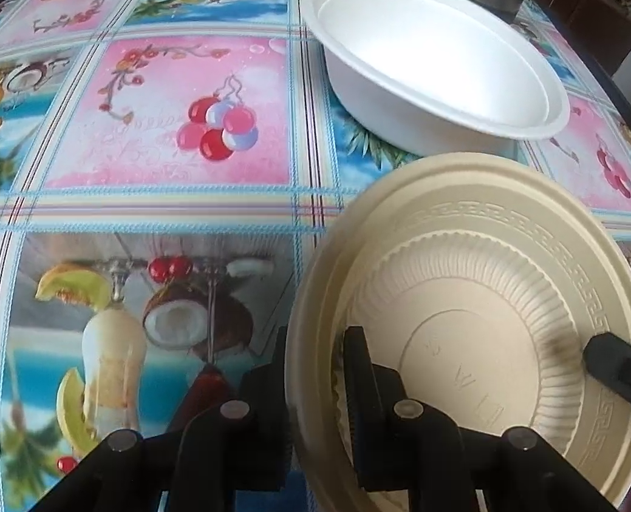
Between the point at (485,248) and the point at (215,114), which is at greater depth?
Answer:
I'd go with the point at (215,114).
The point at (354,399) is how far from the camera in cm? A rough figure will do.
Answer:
Maybe 8 cm.
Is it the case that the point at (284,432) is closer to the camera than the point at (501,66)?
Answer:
yes
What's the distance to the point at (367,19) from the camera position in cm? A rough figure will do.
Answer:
About 19 cm from the camera.
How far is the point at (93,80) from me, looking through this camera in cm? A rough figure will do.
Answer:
Looks like 18 cm.
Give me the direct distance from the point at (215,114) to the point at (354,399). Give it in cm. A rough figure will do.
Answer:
They're about 15 cm apart.
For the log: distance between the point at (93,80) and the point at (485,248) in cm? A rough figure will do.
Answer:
Somewhere around 23 cm.
